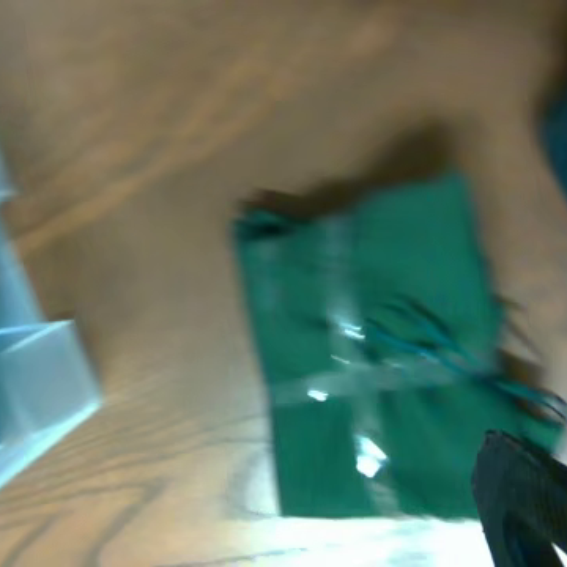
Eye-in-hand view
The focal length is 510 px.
[INFO] the green cloth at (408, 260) depth along approach from the fingertips: 5.9 inches
